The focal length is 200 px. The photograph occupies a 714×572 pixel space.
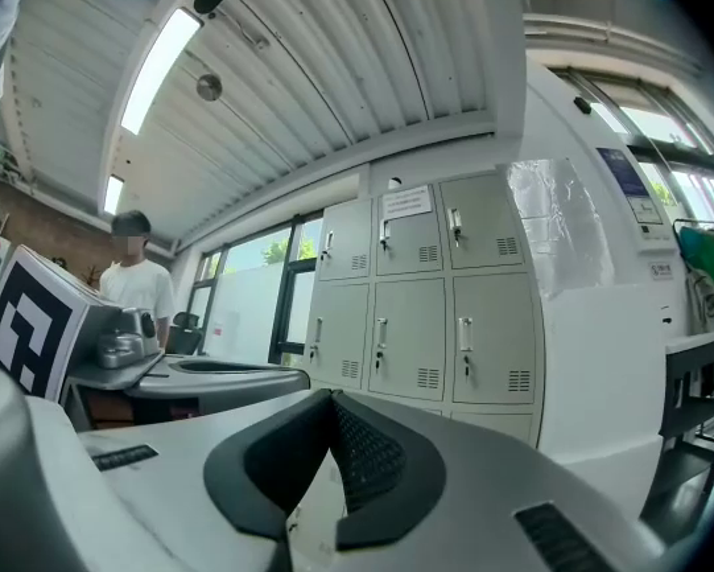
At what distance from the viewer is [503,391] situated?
506mm

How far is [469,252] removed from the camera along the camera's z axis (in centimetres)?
68.3

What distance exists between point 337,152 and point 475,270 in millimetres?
1753

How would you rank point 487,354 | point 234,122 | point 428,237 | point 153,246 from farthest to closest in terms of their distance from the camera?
point 153,246 > point 234,122 > point 428,237 > point 487,354

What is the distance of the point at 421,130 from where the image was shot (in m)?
1.396

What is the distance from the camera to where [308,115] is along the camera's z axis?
1371mm

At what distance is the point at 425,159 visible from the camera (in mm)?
1448

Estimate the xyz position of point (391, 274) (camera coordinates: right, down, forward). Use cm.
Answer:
(13.6, -4.7, 78.8)

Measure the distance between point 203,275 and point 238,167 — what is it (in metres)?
2.410

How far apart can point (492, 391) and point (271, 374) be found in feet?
2.229

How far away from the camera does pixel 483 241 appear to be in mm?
672

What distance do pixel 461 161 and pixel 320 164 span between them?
1.285 metres

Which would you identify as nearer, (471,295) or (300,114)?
(471,295)

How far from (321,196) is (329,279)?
56.04 inches

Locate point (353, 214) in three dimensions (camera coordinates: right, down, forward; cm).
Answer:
(-1.5, -35.7, 97.0)

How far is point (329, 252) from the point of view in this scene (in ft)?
3.154

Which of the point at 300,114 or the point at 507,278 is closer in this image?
the point at 507,278

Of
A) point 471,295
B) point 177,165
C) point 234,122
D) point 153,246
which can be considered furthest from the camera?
point 153,246

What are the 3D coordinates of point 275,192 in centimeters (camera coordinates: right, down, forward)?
(-91.2, -108.2, 203.3)

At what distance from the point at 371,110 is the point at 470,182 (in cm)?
122.4

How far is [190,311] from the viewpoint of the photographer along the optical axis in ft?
9.883

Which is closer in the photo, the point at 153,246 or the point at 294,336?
the point at 294,336

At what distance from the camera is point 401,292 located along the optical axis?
747mm
